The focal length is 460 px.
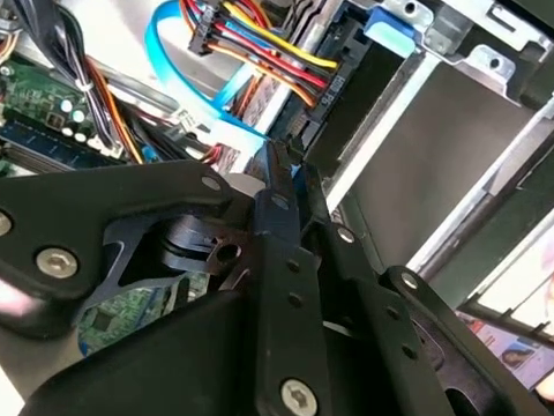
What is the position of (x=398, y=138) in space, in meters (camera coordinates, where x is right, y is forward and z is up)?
(0.077, 0.296, 0.045)

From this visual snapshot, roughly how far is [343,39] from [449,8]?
35mm

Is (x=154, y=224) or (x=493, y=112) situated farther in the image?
(x=493, y=112)

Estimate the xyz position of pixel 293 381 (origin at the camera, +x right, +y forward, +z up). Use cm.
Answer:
(0.2, 6.6, -2.5)

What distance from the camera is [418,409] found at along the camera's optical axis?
0.07m

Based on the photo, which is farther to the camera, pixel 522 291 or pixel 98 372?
pixel 522 291

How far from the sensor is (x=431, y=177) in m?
0.24

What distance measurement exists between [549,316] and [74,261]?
0.46m

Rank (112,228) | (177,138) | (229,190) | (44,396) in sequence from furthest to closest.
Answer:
(177,138) → (229,190) → (112,228) → (44,396)

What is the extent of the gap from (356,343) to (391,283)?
29mm

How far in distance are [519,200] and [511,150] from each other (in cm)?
1.8

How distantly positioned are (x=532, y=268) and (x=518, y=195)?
0.28m

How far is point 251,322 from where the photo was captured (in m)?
0.08

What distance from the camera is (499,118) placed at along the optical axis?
0.20 meters

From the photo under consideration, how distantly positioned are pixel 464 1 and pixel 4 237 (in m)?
0.14

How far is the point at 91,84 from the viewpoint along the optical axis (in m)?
0.24

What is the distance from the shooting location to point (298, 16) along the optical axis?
0.22m

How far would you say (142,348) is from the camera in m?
0.07

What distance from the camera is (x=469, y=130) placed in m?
0.22

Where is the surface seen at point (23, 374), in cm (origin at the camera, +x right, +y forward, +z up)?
(-3.5, 6.1, -2.3)

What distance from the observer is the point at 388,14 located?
0.489ft

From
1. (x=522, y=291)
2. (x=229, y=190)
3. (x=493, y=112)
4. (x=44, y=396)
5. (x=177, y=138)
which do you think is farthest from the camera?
(x=522, y=291)

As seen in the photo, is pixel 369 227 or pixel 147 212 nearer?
pixel 147 212
